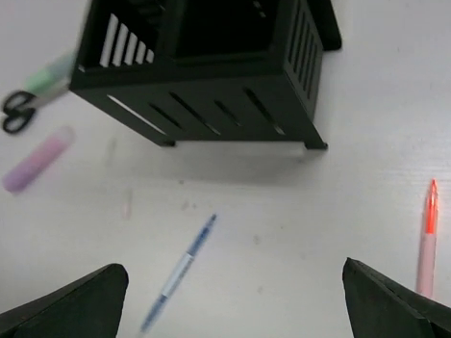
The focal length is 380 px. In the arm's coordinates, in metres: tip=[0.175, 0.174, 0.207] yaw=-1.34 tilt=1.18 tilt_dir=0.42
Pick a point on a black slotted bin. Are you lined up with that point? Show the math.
Black slotted bin: pixel (184, 64)
Where the gripper would land if it went straight down: (335, 298)
Error right in the picture ~ -0.063 m
Error up in the picture ~ 0.151 m
Picture right, in the arm's axes = (cos(yaw), sin(yaw)) = (cos(-1.34), sin(-1.34)) = (0.229, -0.973)
Picture up, in the arm's axes = (-sin(yaw), cos(yaw)) = (0.973, 0.229)
Move = error right * picture right + error up * picture up = -0.063 * (0.229, -0.973) + 0.151 * (0.973, 0.229) = (0.132, 0.096) m
New position = tip + move = (0.175, 0.174) + (0.132, 0.096) = (0.307, 0.270) m
Distance to move = sqrt(0.132**2 + 0.096**2) = 0.163 m
Lined up (within 0.02 m)? 0.163 >= 0.02, so no
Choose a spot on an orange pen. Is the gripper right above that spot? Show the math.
Orange pen: pixel (430, 233)
Where the gripper would land if it went straight down: (335, 298)
Error right in the picture ~ 0.079 m
Error up in the picture ~ 0.046 m
Picture right, in the arm's axes = (cos(yaw), sin(yaw)) = (cos(-1.34), sin(-1.34)) = (0.229, -0.973)
Picture up, in the arm's axes = (-sin(yaw), cos(yaw)) = (0.973, 0.229)
Move = error right * picture right + error up * picture up = 0.079 * (0.229, -0.973) + 0.046 * (0.973, 0.229) = (0.063, -0.066) m
New position = tip + move = (0.175, 0.174) + (0.063, -0.066) = (0.238, 0.108) m
Distance to move = sqrt(0.063**2 + (-0.066)**2) = 0.091 m
Lined up (within 0.02 m)? 0.091 >= 0.02, so no
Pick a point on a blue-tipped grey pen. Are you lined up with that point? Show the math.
Blue-tipped grey pen: pixel (188, 257)
Where the gripper would land if it went straight down: (335, 298)
Error right in the picture ~ -0.141 m
Error up in the picture ~ 0.046 m
Picture right, in the arm's axes = (cos(yaw), sin(yaw)) = (cos(-1.34), sin(-1.34)) = (0.229, -0.973)
Picture up, in the arm's axes = (-sin(yaw), cos(yaw)) = (0.973, 0.229)
Move = error right * picture right + error up * picture up = -0.141 * (0.229, -0.973) + 0.046 * (0.973, 0.229) = (0.012, 0.148) m
New position = tip + move = (0.175, 0.174) + (0.012, 0.148) = (0.187, 0.322) m
Distance to move = sqrt(0.012**2 + 0.148**2) = 0.148 m
Lined up (within 0.02 m)? 0.148 >= 0.02, so no
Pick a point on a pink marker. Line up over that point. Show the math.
Pink marker: pixel (32, 166)
Where the gripper would land if it went straight down: (335, 298)
Error right in the picture ~ -0.369 m
Error up in the picture ~ 0.178 m
Picture right, in the arm's axes = (cos(yaw), sin(yaw)) = (cos(-1.34), sin(-1.34)) = (0.229, -0.973)
Picture up, in the arm's axes = (-sin(yaw), cos(yaw)) = (0.973, 0.229)
Move = error right * picture right + error up * picture up = -0.369 * (0.229, -0.973) + 0.178 * (0.973, 0.229) = (0.089, 0.400) m
New position = tip + move = (0.175, 0.174) + (0.089, 0.400) = (0.264, 0.574) m
Distance to move = sqrt(0.089**2 + 0.400**2) = 0.410 m
Lined up before moving (within 0.02 m)? 0.410 >= 0.02, so no
